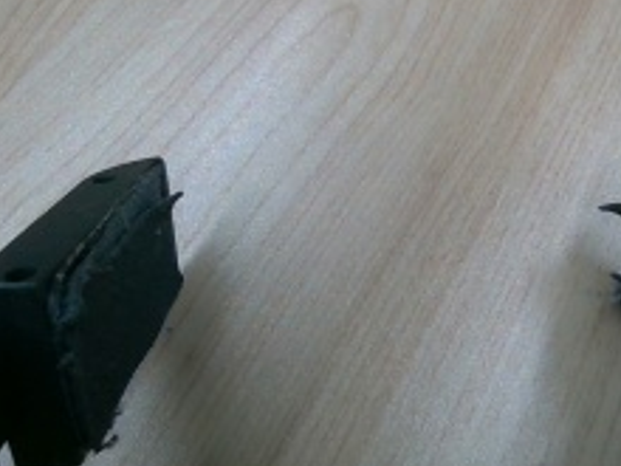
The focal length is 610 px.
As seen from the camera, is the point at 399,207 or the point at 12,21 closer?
the point at 399,207

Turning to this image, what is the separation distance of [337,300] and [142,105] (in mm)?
54

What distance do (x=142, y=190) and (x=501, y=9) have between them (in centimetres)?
8.4

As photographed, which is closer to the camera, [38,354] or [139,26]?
[38,354]

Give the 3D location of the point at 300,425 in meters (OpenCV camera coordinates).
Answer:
(-0.001, 0.030, 0.096)

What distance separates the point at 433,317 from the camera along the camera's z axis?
10.1 cm

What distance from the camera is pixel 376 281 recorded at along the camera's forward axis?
103 millimetres

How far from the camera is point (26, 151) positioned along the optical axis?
117 mm

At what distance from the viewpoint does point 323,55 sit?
0.121 meters

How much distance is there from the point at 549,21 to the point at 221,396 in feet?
0.318

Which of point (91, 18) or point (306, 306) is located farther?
point (91, 18)

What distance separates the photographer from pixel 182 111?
0.388ft

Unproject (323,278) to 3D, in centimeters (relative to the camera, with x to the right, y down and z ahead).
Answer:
(0.2, 0.8, 10.4)

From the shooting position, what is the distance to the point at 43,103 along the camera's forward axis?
0.121 m

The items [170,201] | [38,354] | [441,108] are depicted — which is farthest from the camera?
[441,108]

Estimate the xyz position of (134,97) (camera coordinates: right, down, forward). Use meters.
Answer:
(-0.034, -0.026, 0.120)

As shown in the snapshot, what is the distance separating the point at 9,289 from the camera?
0.063m

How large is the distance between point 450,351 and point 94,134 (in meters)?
0.076

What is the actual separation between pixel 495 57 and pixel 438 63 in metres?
0.012

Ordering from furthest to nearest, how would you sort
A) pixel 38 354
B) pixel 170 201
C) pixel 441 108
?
pixel 441 108 → pixel 170 201 → pixel 38 354

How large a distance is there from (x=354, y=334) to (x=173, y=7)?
0.256 feet

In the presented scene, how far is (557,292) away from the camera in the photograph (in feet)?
0.330

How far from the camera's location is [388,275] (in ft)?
0.340
